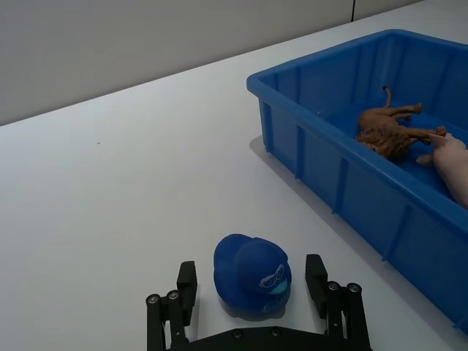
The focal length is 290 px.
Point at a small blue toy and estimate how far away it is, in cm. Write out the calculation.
Location: (252, 270)
Endpoints: (253, 238), (253, 314)
Span in pixels = 314 − 238 = 76 px
Actual span ≈ 3.9 cm
Depth = focal length × actual span / span in pixels = 290 × 3.9 / 76 = 14.9 cm
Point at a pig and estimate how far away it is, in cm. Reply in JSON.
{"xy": [449, 157], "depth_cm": 20.4}
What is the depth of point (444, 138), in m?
0.21
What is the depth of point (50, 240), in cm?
22.6
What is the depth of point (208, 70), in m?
0.45
